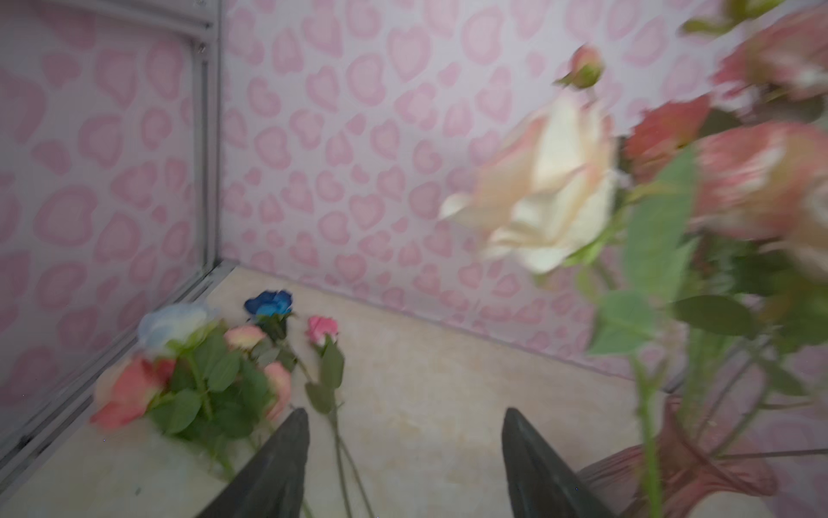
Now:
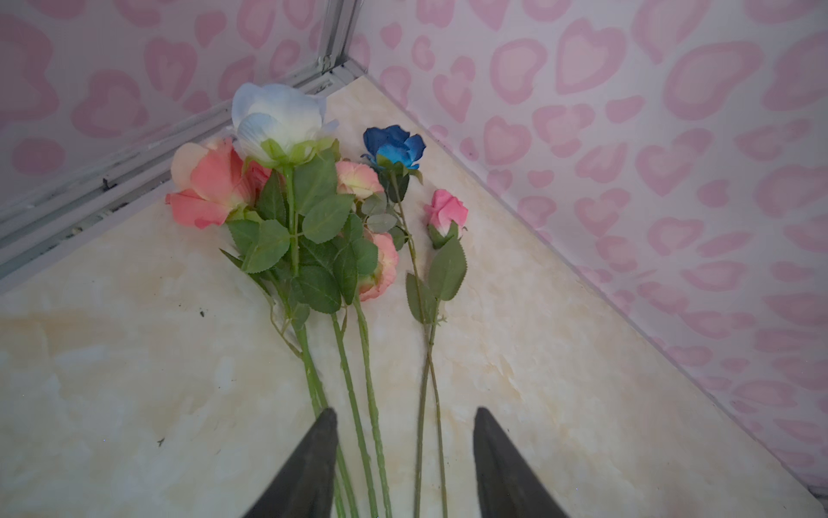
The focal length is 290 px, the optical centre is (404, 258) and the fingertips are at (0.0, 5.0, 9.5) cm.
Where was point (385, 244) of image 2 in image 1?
[275, 369]
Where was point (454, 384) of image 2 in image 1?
[364, 445]
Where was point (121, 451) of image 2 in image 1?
out of view
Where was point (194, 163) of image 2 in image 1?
[114, 380]
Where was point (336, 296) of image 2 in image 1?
[247, 422]
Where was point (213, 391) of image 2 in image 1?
out of view
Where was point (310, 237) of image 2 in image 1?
[215, 389]
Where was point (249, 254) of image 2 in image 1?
[170, 421]
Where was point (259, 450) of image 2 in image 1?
out of view
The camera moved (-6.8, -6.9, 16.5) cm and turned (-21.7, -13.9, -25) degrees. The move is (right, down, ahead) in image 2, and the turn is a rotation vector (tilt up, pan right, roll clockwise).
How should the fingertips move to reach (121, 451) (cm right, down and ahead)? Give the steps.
In image 1: out of view, so can't triangulate
Depth by eye ≈ 18.7 cm
Right of the camera ≈ -18.3 cm
Down from the camera ≈ 11.8 cm
Offset = (right, down, depth) - fingertips = (-18.3, 11.8, 18.7) - (0.0, 5.0, 9.5) = (-18.3, 6.8, 9.2) cm
Is that point where the fingertips would close? no
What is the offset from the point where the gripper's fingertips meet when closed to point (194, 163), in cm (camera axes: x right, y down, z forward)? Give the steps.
In image 1: (114, 380)
Lens distortion: small
With the camera's turn undone = (114, 380) rotated by (21.7, 13.9, 25) degrees = (232, 162)
Shift in x = 232 - 194 = 38 px
Pixels from centre = 232 - 404 = -172 px
Depth = (focal length × move right - pixels from centre × move ahead) / shift = (290 × (-6.8) - (-172) × 16.5) / 38 = (-1972 - (-2838)) / 38 = 866 / 38 = 22.8 cm
Right of the camera ≈ -16.5 cm
Down from the camera ≈ -7.0 cm
Offset = (right, down, depth) - fingertips = (-16.5, -7.0, 22.8) - (0.0, 5.0, 9.5) = (-16.5, -12.0, 13.3) cm
Is that point where the fingertips would close? no
